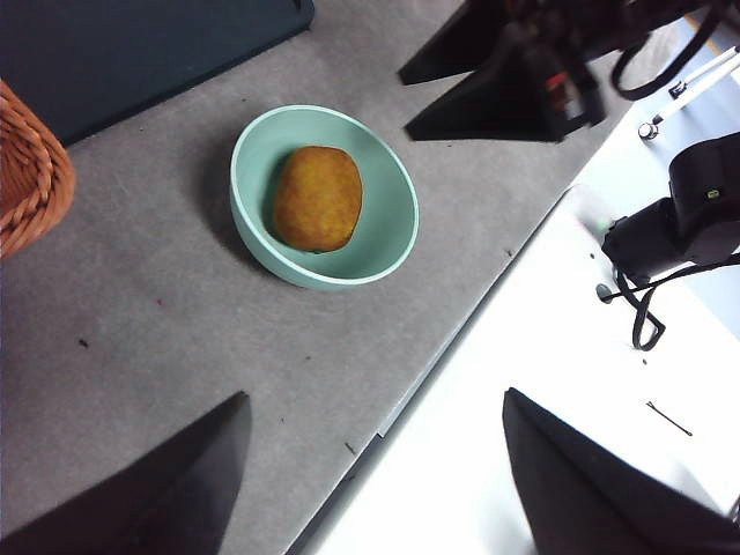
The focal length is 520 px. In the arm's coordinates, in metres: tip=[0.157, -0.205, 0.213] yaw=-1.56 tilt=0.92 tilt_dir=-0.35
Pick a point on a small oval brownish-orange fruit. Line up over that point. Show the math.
Small oval brownish-orange fruit: at (317, 205)
Where the gripper would land: (229, 492)
Gap right in the picture: about 0.023 m
Gap up in the picture: about 0.158 m
Picture right, in the arm's axes = (cos(yaw), sin(yaw)) = (cos(-1.56), sin(-1.56)) = (0.011, -1.000)
Picture up, in the arm's axes = (-sin(yaw), cos(yaw)) = (1.000, 0.011)
Move = gap right * picture right + gap up * picture up = 0.023 * (0.011, -1.000) + 0.158 * (1.000, 0.011) = (0.158, -0.021) m
Goal = tip + move = (0.157, -0.205) + (0.158, -0.021) = (0.315, -0.226) m
Length of the move = sqrt(0.158^2 + (-0.021)^2) = 0.159 m
Lined up to begin with (within 0.02 m)? 0.159 >= 0.02, so no
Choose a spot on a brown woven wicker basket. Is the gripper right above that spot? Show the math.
Brown woven wicker basket: at (37, 172)
Where the gripper would land: (229, 492)
Gap right in the picture: about -0.113 m
Gap up in the picture: about 0.121 m
Picture right, in the arm's axes = (cos(yaw), sin(yaw)) = (cos(-1.56), sin(-1.56)) = (0.011, -1.000)
Picture up, in the arm's axes = (-sin(yaw), cos(yaw)) = (1.000, 0.011)
Move = gap right * picture right + gap up * picture up = -0.113 * (0.011, -1.000) + 0.121 * (1.000, 0.011) = (0.120, 0.114) m
Goal = tip + move = (0.157, -0.205) + (0.120, 0.114) = (0.277, -0.091) m
Length of the move = sqrt(0.120^2 + 0.114^2) = 0.166 m
Lined up (within 0.02 m)? 0.166 >= 0.02, so no
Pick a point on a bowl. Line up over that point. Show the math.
Bowl: at (378, 248)
Where the gripper would land: (229, 492)
Gap right in the picture: about 0.071 m
Gap up in the picture: about 0.147 m
Picture right, in the arm's axes = (cos(yaw), sin(yaw)) = (cos(-1.56), sin(-1.56)) = (0.011, -1.000)
Picture up, in the arm's axes = (-sin(yaw), cos(yaw)) = (1.000, 0.011)
Move = gap right * picture right + gap up * picture up = 0.071 * (0.011, -1.000) + 0.147 * (1.000, 0.011) = (0.148, -0.069) m
Goal = tip + move = (0.157, -0.205) + (0.148, -0.069) = (0.305, -0.274) m
Length of the move = sqrt(0.148^2 + (-0.069)^2) = 0.163 m
Lined up to begin with (within 0.02 m)? 0.163 >= 0.02, so no
